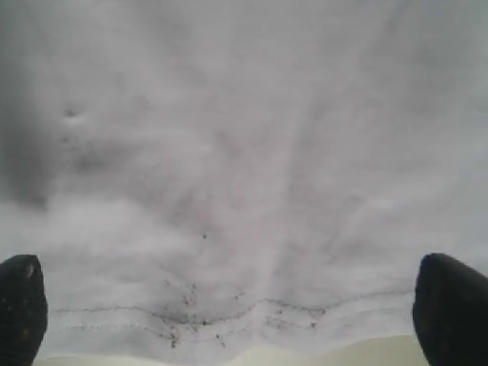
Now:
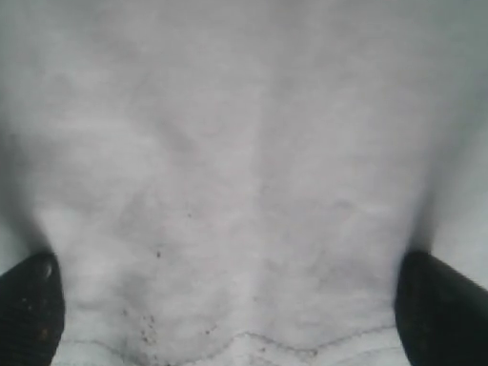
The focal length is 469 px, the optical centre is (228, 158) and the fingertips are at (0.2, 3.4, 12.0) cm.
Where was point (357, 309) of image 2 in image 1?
[359, 279]
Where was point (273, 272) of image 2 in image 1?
[293, 250]
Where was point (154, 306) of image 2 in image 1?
[197, 276]
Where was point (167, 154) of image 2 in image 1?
[216, 158]
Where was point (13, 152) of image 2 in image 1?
[90, 154]
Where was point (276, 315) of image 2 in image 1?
[294, 284]
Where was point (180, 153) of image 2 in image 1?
[227, 158]
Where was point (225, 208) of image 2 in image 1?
[259, 200]
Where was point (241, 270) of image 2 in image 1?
[267, 249]
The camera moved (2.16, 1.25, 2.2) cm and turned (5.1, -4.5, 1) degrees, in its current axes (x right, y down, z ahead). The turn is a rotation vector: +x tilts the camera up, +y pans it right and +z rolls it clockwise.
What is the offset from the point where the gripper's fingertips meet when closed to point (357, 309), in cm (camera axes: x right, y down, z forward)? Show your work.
Same point in image 1: (359, 279)
Lens distortion: small
With the camera's turn undone = (359, 279) rotated by (-5.1, 4.5, -1) degrees = (407, 326)
Shift in x = 407 - 357 = 50 px
Pixels from centre = 407 - 228 = 179 px
Depth = (focal length * move right - pixels from centre * move ahead) / shift = (469 * 2.16 - 179 * 2.2) / 50 = (1013.04 - 393.8) / 50 = 619.24 / 50 = 12.4 cm
Right of the camera = (x - centre x) * depth / focal length = (357 - 228) * 12.4 / 469 = 3.4 cm
Down from the camera = (y - centre y) * depth / focal length = (309 - 158) * 12.4 / 469 = 4.0 cm
From the fingertips = (right, down, depth) - fingertips = (3.4, 4.0, 12.4) - (0.2, 3.4, 12.0) = (3.2, 0.6, 0.4) cm
Between the fingers? maybe
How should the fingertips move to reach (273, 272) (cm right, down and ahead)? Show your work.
Same point in image 1: (293, 250)
Lens distortion: small
With the camera's turn undone = (293, 250) rotated by (-5.1, 4.5, -1) degrees = (335, 294)
Shift in x = 335 - 273 = 62 px
Pixels from centre = 335 - 228 = 107 px
Depth = (focal length * move right - pixels from centre * move ahead) / shift = (469 * 2.16 - 107 * 2.2) / 62 = (1013.04 - 235.4) / 62 = 777.64 / 62 = 12.5 cm
Right of the camera = (x - centre x) * depth / focal length = (273 - 228) * 12.5 / 469 = 1.2 cm
Down from the camera = (y - centre y) * depth / focal length = (272 - 158) * 12.5 / 469 = 3.0 cm
From the fingertips = (right, down, depth) - fingertips = (1.2, 3.0, 12.5) - (0.2, 3.4, 12.0) = (1.0, -0.4, 0.5) cm
Between the fingers? maybe
